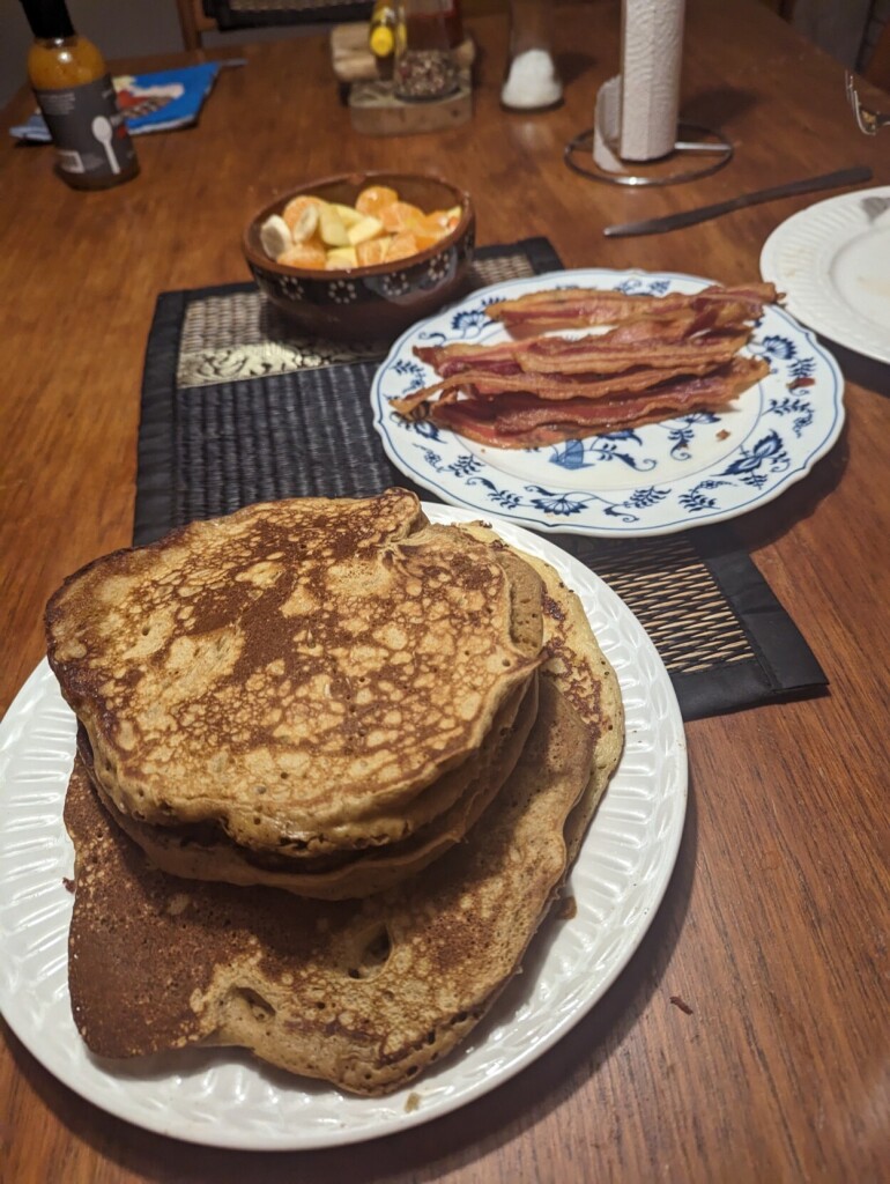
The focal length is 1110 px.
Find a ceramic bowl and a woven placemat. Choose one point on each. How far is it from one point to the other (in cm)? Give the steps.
Ceramic bowl: pixel (376, 283), depth ≈ 68.1 cm
Woven placemat: pixel (333, 446), depth ≈ 64.8 cm
Difference across the image ≈ 10.7 cm
Depth difference = 68.1 - 64.8 = 3.3 cm
Straight-line distance = √(difference across the image² + depth difference²) = √(10.7² + 3.3²) = 11.2 cm
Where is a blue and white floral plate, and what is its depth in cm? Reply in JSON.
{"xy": [628, 457], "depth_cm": 60.3}
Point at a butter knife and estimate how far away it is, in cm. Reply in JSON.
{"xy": [740, 202], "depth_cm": 81.9}
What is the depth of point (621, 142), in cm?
89.6
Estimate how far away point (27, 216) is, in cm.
92.8
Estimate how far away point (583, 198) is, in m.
0.86
